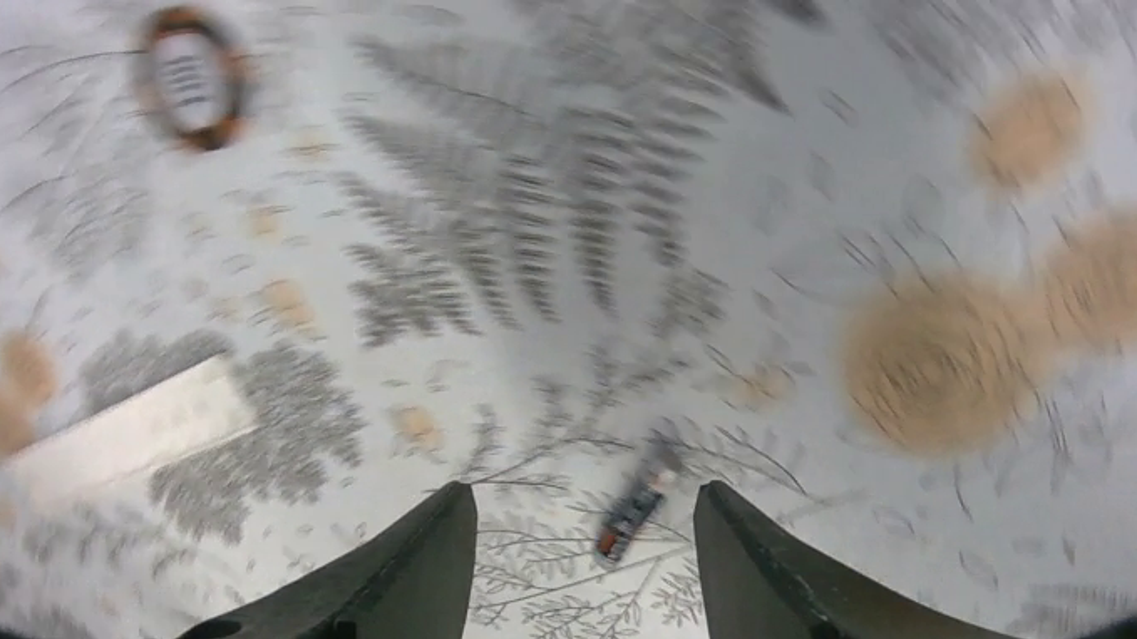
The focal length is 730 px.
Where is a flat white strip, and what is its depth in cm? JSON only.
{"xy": [139, 432], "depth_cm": 28.1}
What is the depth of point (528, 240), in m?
0.201
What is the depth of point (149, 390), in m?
0.270
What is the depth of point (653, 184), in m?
0.184
